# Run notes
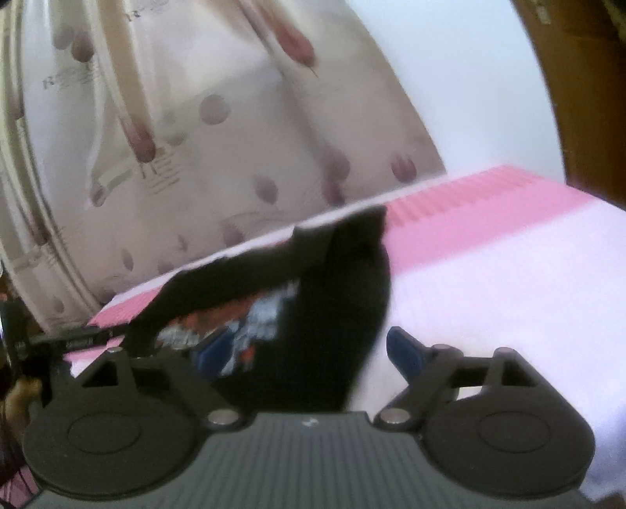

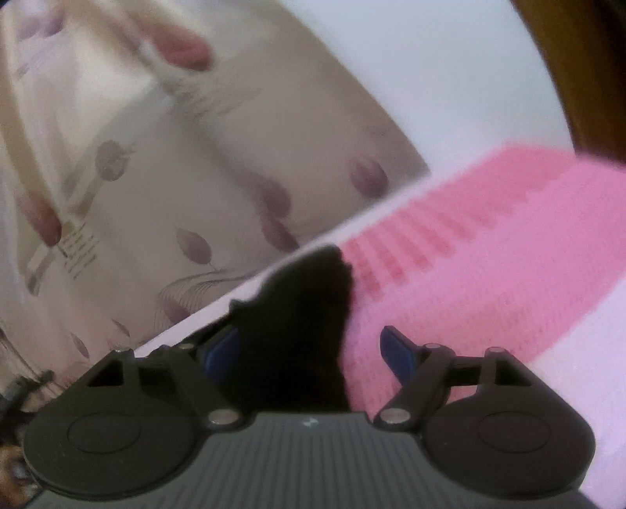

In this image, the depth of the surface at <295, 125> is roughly 15.8 in.
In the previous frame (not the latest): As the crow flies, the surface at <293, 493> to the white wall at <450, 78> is 29.2 in.
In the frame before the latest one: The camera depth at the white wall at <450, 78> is 20.7 in.
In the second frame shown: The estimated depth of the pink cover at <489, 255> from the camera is 8.0 in.
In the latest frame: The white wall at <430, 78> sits 15.5 in from the camera.
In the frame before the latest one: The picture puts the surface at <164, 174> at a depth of 25.2 in.
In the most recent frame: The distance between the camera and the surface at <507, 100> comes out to 15.7 in.
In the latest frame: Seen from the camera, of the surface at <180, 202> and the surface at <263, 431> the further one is the surface at <180, 202>.
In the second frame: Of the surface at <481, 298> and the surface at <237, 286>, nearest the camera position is the surface at <481, 298>.
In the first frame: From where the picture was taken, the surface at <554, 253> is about 8.3 in away.
